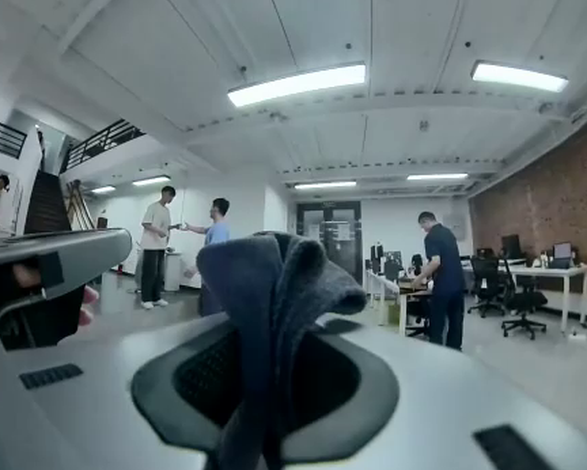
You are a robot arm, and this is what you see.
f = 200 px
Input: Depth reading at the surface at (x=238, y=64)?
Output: 5 ft
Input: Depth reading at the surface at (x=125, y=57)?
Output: 4 ft
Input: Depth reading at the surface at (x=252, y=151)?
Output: 11 ft
